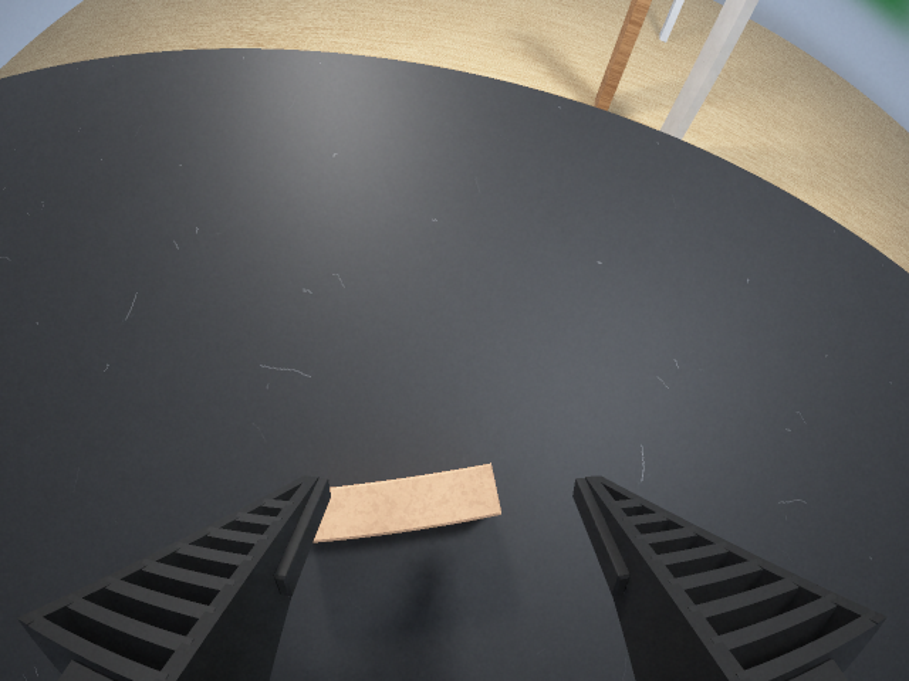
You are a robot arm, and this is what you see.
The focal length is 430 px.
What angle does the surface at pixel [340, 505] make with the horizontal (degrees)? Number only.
0

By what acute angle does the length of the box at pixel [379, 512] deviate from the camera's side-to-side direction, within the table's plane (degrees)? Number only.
10

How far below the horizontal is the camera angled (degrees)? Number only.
65

